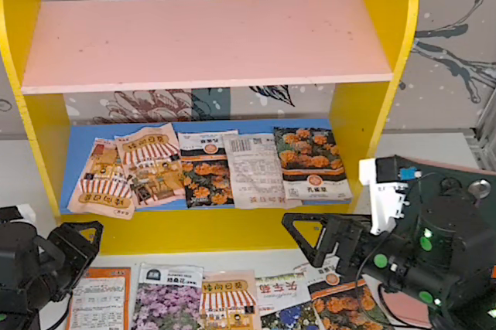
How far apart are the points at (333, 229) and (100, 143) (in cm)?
52.5
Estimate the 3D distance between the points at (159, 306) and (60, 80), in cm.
42.8
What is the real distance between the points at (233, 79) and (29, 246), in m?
0.333
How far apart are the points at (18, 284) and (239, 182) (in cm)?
42.6
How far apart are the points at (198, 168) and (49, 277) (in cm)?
35.4
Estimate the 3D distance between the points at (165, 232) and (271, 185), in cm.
23.4
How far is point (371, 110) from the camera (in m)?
0.793
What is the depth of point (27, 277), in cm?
68.1
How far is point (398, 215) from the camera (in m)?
0.656
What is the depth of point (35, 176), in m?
0.871
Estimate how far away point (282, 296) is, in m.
0.981
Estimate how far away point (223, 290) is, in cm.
98.8
